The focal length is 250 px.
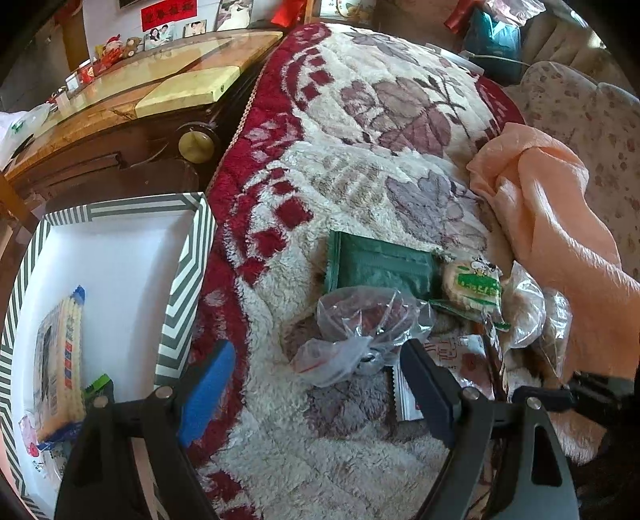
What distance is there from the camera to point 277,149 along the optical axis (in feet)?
0.789

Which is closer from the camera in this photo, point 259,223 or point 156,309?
point 156,309

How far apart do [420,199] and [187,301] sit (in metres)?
0.227

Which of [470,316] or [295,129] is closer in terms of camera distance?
[470,316]

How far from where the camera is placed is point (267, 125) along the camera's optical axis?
0.897 feet

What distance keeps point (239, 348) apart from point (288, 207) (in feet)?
0.393

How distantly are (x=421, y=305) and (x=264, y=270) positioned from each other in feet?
0.357

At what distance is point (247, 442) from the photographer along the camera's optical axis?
0.123m

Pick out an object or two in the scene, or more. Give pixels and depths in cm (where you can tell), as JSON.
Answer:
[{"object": "green packet", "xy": [380, 267], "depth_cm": 17.2}, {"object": "wooden table", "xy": [120, 103]}, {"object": "orange cloth", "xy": [559, 223]}, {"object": "fleece blanket", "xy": [321, 440], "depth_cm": 12.5}, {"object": "green label", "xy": [474, 285], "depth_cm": 15.1}, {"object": "cracker pack", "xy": [60, 360]}]

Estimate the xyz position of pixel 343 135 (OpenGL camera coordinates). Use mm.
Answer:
(35, 184, -283)

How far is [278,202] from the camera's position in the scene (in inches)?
8.05

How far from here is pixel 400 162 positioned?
9.71 inches

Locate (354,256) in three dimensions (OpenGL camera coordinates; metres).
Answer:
(0.027, 0.014, -0.174)

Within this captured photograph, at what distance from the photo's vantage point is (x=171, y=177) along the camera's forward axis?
0.201m

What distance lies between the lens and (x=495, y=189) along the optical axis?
10.60 inches

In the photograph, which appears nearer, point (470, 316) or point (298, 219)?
point (470, 316)

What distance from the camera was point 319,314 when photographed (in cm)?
13.6

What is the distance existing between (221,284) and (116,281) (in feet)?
0.295
